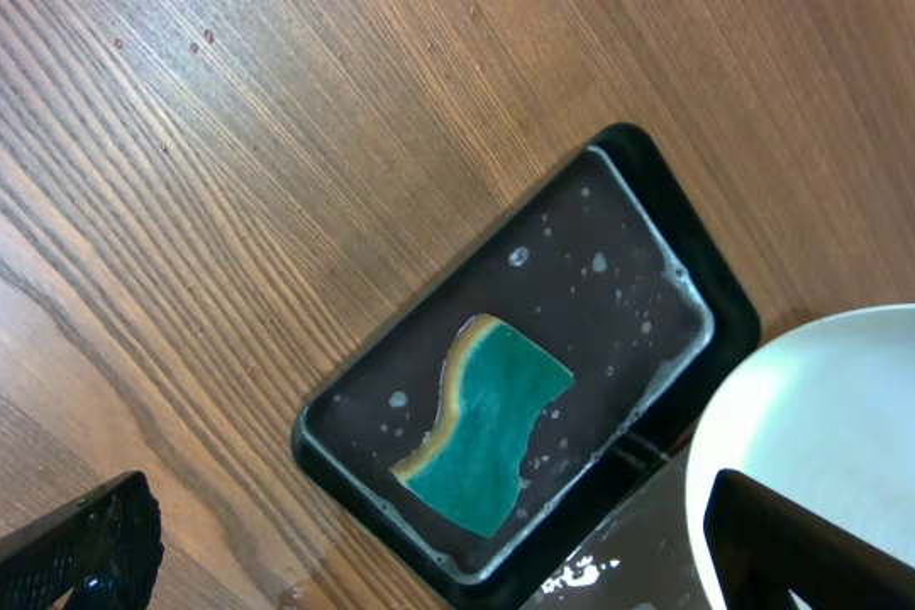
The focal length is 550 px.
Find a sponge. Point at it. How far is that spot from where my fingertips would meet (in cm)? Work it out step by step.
Where the fingertips would meet: pixel (427, 501), depth: about 9.5 cm
Sponge: pixel (502, 378), depth: about 34.2 cm
Ahead = object depth - fingertip depth = 34.2 - 9.5 = 24.7 cm
Right of the fingertips: about 4.4 cm
Down from the fingertips: about 1.1 cm
Straight-line distance = sqrt(ahead^2 + right^2 + down^2) = sqrt(24.7^2 + 4.4^2 + 1.1^2) = 25.1 cm
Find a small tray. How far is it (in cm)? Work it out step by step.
Pixel: (595, 270)
Edges: (380, 536), (699, 222)
Span in the image = sqrt((699 - 380)^2 + (536 - 222)^2) = 448 px
True span: about 27.6 cm
Depth = focal length * true span / span in the image = 550 * 27.6 / 448 = 33.9 cm
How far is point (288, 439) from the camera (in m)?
0.316
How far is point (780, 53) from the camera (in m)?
0.388
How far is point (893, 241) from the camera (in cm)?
44.5
